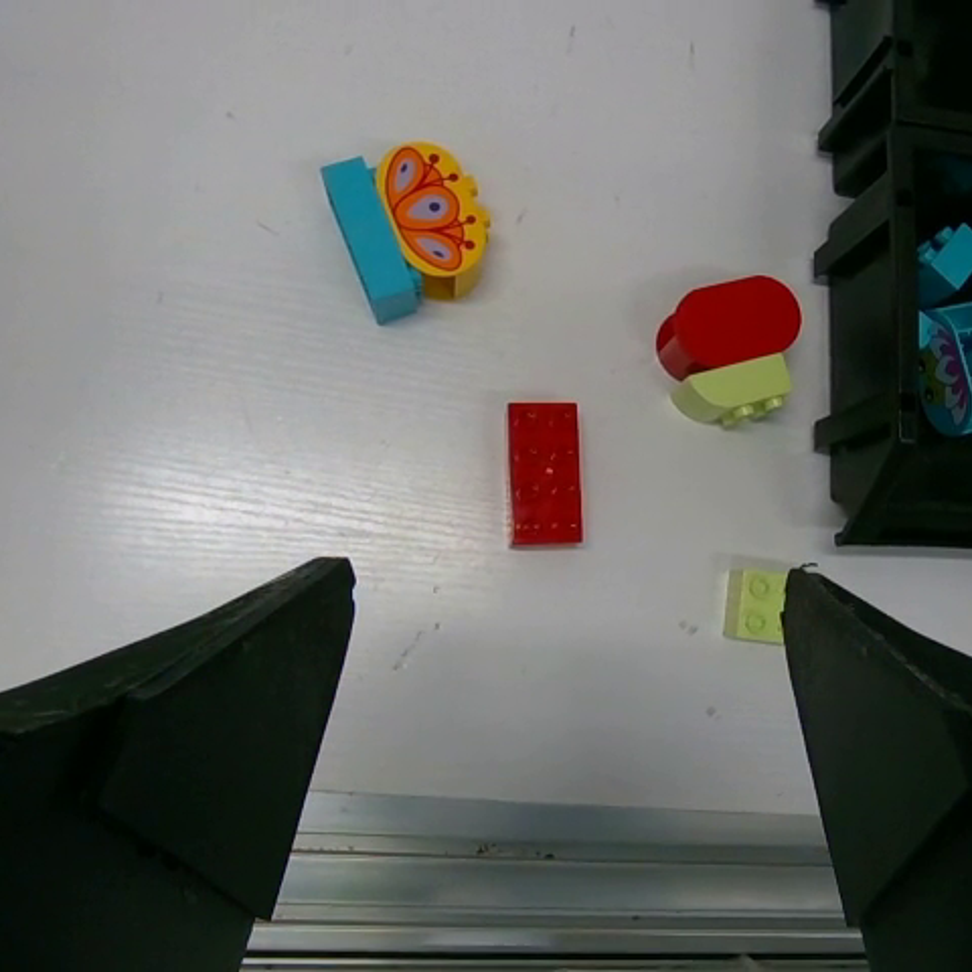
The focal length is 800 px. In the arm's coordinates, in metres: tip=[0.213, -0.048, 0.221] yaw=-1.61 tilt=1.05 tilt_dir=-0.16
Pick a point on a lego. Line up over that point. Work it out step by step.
Lego: at (539, 426)
Where the gripper would land: (486, 604)
Error right in the picture ≈ 0.020 m
Error up in the picture ≈ 0.079 m
Picture right, in the arm's axes = (cos(yaw), sin(yaw)) = (cos(-1.61), sin(-1.61)) = (-0.039, -0.999)
Picture up, in the arm's axes = (-sin(yaw), cos(yaw)) = (0.999, -0.039)
Move = error right × picture right + error up × picture up = 0.020 × (-0.039, -0.999) + 0.079 × (0.999, -0.039) = (0.078, -0.023) m
Target = tip + move = (0.213, -0.048) + (0.078, -0.023) = (0.291, -0.071) m
Distance to move = √(0.078² + (-0.023)²) = 0.081 m
Lined up already (within 0.02 m)? 0.081 ≥ 0.02, so no
